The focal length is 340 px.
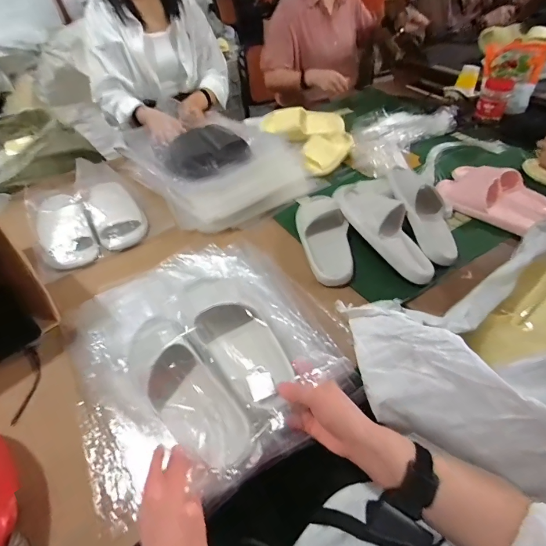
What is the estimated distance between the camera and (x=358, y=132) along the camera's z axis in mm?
1196

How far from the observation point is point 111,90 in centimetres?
114.8

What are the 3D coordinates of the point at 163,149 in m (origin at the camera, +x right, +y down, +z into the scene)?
(-0.288, -0.325, 0.882)

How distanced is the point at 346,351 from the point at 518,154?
0.996m

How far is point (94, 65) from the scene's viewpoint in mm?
1085

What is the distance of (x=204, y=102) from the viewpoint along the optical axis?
3.980 feet

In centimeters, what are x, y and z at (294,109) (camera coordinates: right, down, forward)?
(6.8, -51.5, 104.9)

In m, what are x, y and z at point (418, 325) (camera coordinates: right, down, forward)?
(0.211, 0.075, 0.497)

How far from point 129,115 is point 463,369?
1174 mm

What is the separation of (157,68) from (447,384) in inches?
49.81

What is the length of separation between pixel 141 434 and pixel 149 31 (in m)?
1.220

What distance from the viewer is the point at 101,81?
1115 millimetres

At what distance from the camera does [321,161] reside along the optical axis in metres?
1.025

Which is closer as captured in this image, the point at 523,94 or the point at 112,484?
the point at 112,484

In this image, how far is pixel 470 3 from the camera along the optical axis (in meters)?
1.971

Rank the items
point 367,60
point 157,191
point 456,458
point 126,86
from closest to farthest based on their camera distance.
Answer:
point 456,458 < point 157,191 < point 126,86 < point 367,60

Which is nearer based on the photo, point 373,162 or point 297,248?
point 297,248

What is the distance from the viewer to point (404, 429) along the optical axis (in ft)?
1.728

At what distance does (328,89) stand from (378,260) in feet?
3.227

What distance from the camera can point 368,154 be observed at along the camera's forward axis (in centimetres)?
100.2

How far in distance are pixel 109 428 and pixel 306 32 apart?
1571mm

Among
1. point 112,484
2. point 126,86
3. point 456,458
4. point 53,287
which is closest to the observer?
point 112,484

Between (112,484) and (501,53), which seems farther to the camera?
(501,53)
